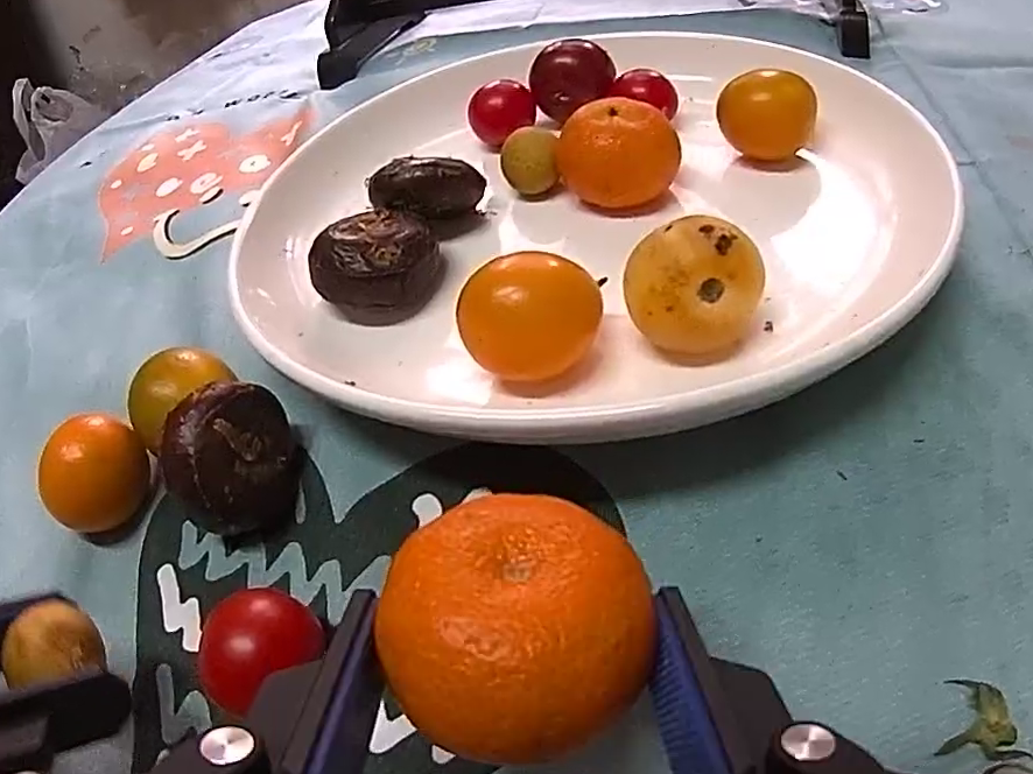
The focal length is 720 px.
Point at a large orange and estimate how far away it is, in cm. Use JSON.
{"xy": [513, 620], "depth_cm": 9.8}
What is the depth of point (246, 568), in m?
0.188
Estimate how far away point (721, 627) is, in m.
0.147
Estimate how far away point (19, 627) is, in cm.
12.5
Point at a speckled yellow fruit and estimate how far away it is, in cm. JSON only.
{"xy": [53, 641], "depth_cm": 12.6}
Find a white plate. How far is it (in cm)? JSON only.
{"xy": [856, 231], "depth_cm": 21.7}
